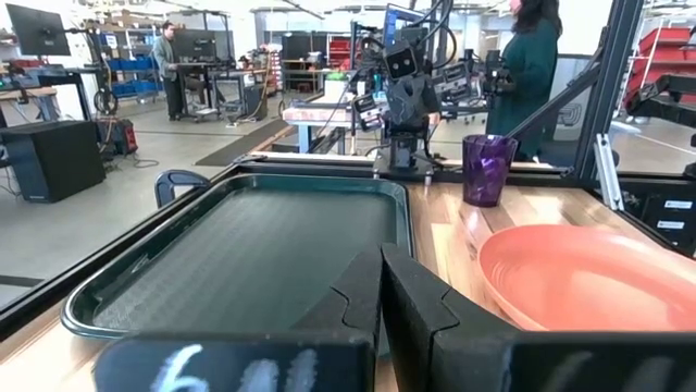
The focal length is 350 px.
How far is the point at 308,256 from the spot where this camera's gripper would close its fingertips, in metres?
0.37

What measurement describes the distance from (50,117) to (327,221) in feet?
13.06

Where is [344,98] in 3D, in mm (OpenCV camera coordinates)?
(-35, -555, 1951)

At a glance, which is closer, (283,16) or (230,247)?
(230,247)

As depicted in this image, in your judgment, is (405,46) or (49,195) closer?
(405,46)

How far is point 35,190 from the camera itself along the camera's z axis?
2902mm

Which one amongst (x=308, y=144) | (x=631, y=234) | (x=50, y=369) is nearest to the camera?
(x=50, y=369)

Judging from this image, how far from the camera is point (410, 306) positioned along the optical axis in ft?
0.23

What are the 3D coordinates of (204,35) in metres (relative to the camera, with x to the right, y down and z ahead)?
(-2.065, -2.317, 4.960)

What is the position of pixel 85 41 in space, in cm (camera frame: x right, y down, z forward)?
(-315.4, -186.5, 414.2)

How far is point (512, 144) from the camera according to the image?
0.59 meters

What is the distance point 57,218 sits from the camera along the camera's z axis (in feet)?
8.69

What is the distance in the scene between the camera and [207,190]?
0.66m

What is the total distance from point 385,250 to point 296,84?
541.4 cm

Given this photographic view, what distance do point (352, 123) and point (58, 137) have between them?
274.5cm

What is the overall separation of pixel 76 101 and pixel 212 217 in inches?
170.48

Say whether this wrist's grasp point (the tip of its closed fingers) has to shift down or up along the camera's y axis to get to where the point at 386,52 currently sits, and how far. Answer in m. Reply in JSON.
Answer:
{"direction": "up", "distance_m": 0.255}

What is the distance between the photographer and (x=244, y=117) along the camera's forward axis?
555.3cm

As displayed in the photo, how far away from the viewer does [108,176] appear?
3556 mm

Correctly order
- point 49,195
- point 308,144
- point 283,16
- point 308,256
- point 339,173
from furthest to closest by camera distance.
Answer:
point 283,16 > point 49,195 > point 308,144 > point 339,173 > point 308,256

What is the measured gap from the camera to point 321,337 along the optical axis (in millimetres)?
35

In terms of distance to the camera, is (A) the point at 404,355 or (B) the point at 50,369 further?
(B) the point at 50,369

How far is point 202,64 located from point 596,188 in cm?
536.0

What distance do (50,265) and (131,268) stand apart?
88.26 inches

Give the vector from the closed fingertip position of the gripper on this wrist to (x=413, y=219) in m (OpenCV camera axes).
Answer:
(0.093, 0.014, 0.466)

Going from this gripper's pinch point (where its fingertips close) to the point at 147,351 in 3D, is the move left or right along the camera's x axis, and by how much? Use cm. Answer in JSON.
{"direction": "left", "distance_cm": 3.0}

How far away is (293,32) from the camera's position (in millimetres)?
4916
